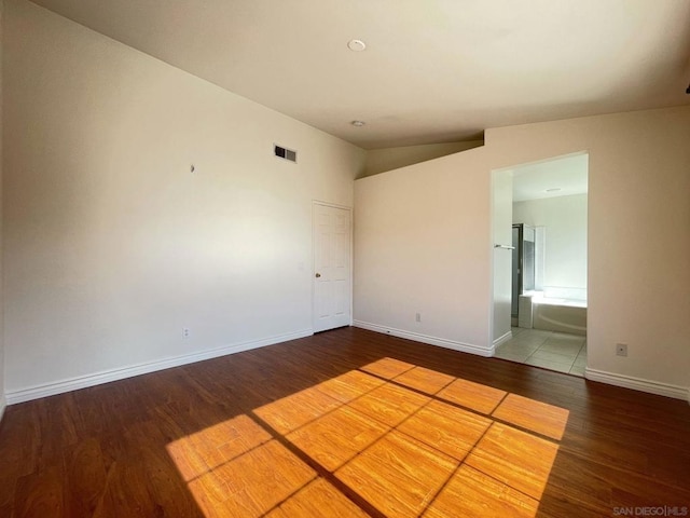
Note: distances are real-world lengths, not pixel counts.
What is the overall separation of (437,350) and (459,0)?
12.1 ft

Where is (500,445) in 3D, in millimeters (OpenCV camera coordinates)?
(1044, 1246, 1999)

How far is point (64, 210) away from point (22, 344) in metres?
1.17

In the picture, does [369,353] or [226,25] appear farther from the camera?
[369,353]

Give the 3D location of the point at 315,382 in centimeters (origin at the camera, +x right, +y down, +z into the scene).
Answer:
(-30, 124, 301)

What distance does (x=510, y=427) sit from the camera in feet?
7.23

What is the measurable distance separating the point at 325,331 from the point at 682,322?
413 cm

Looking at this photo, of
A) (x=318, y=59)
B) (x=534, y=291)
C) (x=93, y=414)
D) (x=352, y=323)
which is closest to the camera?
(x=93, y=414)

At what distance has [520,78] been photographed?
2689mm

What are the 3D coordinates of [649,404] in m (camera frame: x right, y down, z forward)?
(2.66, 1.27, 2.61)

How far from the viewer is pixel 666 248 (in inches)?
109

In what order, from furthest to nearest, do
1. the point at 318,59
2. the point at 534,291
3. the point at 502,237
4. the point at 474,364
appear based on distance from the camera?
the point at 534,291
the point at 502,237
the point at 474,364
the point at 318,59

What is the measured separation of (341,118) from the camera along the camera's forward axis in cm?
415

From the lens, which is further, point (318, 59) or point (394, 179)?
point (394, 179)

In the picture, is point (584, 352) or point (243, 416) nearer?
point (243, 416)

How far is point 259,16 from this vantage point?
2332 mm

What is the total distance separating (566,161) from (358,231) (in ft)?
10.7

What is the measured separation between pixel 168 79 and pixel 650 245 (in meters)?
5.11

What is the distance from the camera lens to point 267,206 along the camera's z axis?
13.6 ft

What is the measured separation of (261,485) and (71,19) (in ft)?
13.1

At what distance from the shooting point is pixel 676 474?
5.73 ft

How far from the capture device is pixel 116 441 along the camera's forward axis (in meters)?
2.02

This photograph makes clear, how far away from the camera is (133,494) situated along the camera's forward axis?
61.7 inches
